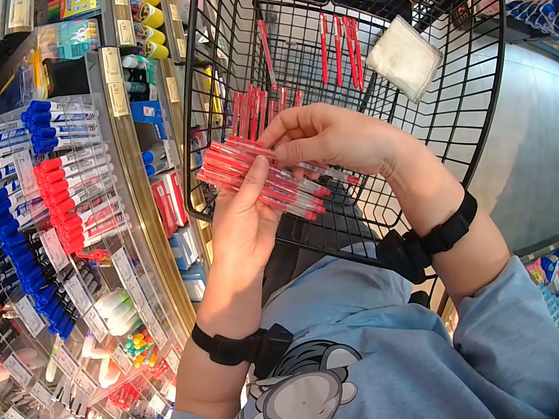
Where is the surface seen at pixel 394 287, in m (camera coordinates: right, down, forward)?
(0.187, 0.123, 0.365)

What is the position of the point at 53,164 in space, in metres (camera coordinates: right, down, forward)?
(-0.305, -0.060, 0.244)

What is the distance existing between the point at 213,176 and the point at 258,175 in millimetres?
54

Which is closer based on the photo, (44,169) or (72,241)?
(44,169)

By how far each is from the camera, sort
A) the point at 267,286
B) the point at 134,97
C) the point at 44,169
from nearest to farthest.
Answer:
1. the point at 44,169
2. the point at 134,97
3. the point at 267,286

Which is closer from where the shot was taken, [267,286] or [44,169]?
[44,169]

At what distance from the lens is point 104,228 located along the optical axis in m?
0.352

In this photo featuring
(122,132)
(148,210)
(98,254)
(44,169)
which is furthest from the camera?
(148,210)

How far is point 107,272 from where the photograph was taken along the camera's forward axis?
1.269 feet

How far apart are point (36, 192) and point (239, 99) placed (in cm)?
38.5

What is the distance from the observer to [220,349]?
9.65 inches

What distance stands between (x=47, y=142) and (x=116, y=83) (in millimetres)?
187

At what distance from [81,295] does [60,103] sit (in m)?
0.318

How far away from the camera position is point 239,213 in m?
0.245

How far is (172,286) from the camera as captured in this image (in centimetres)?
50.0

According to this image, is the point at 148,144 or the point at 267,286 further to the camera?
the point at 267,286

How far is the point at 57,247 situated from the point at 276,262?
1.947 feet

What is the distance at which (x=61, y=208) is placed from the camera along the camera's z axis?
0.262 meters

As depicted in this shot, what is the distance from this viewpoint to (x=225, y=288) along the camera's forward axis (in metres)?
0.247

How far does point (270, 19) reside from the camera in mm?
829

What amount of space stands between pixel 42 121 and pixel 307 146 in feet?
1.173

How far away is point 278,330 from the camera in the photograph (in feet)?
0.875

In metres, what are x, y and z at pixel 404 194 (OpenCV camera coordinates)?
(0.121, -0.013, 0.226)
